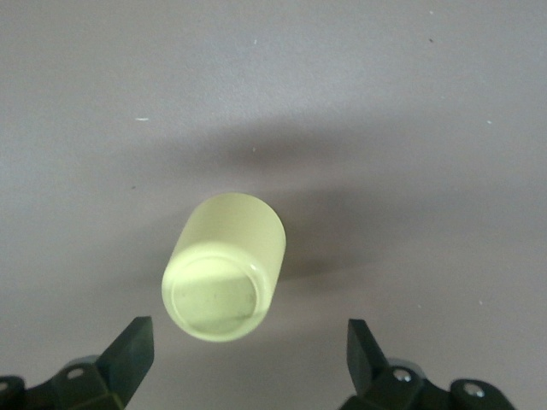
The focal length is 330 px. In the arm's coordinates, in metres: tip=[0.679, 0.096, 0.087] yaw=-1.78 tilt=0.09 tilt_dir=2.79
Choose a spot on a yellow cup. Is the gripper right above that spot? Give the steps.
Yellow cup: at (220, 275)
Going straight down, the gripper lands at: (254, 319)
Error right in the picture ~ -0.016 m
Error up in the picture ~ 0.026 m
Picture right, in the arm's axes = (cos(yaw), sin(yaw)) = (cos(-1.78), sin(-1.78)) = (-0.208, -0.978)
Picture up, in the arm's axes = (-sin(yaw), cos(yaw)) = (0.978, -0.208)
Move = error right * picture right + error up * picture up = -0.016 * (-0.208, -0.978) + 0.026 * (0.978, -0.208) = (0.029, 0.010) m
Target = tip + move = (0.679, 0.096) + (0.029, 0.010) = (0.708, 0.106) m
Length of the move = sqrt(0.029**2 + 0.010**2) = 0.031 m
Lined up (within 0.02 m)? 0.031 >= 0.02, so no
